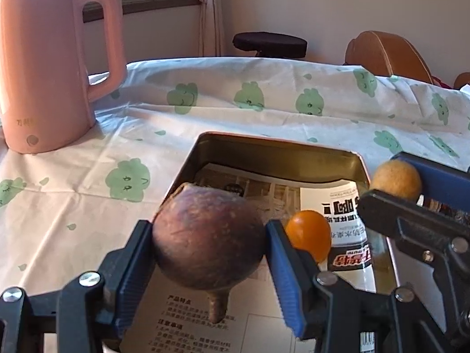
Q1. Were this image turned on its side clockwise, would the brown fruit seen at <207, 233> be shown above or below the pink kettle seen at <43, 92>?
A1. below

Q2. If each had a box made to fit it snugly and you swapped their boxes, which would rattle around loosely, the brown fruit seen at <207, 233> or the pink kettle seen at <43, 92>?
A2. the brown fruit

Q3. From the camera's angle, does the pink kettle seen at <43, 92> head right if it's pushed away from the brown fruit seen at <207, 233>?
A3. no

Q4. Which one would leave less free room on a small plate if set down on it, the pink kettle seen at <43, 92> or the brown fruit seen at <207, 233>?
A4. the pink kettle

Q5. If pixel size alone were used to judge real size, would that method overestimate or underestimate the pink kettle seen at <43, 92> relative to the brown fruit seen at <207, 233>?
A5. underestimate

